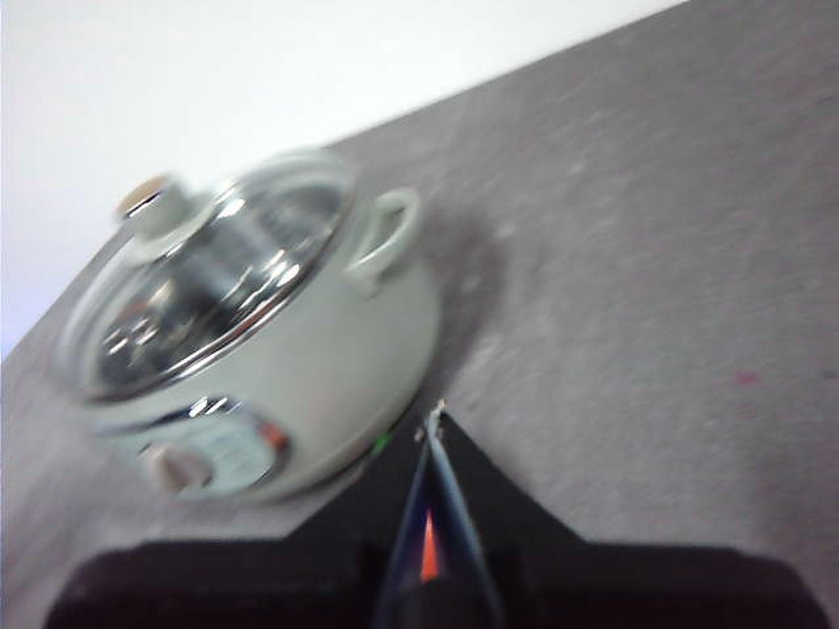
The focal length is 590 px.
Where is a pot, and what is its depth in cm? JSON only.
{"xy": [252, 340], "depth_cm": 30.9}
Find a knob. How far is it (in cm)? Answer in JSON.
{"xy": [176, 468], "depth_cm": 33.4}
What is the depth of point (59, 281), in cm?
119.7
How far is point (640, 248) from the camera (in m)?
0.417
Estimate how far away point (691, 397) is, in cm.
31.9
